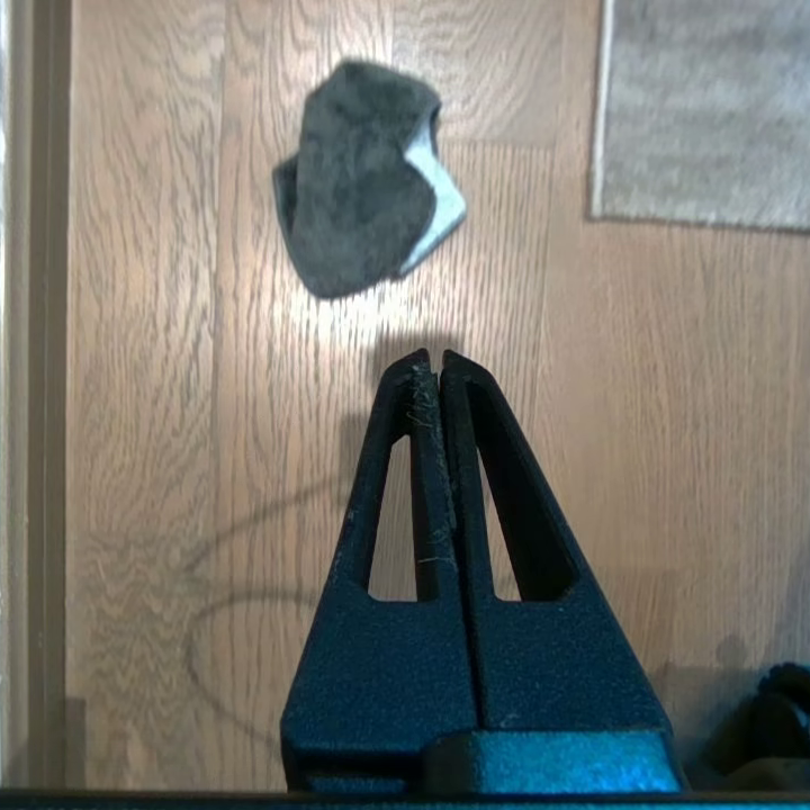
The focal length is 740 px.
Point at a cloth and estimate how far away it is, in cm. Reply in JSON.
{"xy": [360, 212], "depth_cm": 53.3}
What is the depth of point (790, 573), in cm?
59.7
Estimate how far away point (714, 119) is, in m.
0.546
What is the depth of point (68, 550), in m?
0.599
